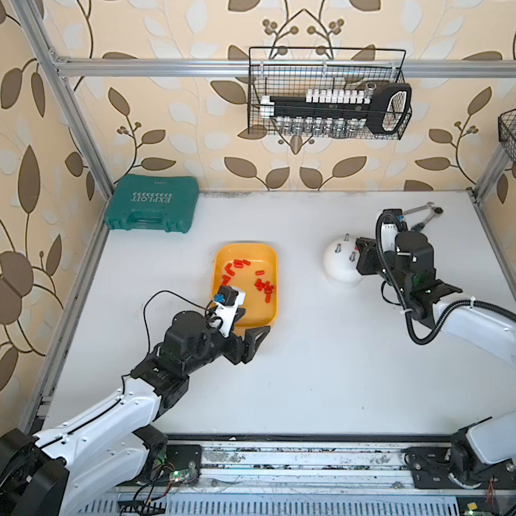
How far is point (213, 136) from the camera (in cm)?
110.9
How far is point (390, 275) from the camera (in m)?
0.756
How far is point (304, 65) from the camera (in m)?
0.921
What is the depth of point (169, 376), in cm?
64.1
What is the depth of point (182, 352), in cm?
64.1
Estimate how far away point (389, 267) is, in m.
0.771
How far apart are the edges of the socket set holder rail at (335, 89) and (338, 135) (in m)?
0.108
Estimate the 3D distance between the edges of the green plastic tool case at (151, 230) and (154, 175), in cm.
18.9
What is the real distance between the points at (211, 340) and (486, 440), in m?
0.481
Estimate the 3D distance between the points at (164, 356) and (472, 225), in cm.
94.7
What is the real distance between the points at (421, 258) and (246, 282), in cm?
48.5
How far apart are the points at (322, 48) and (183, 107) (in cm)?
38.8
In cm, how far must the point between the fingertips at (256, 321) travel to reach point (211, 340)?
13.2
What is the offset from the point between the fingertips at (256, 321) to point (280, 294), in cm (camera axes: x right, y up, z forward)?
5.5, 2.6, 19.6
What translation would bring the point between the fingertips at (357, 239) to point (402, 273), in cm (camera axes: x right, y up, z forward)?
3.8, -5.6, -19.5
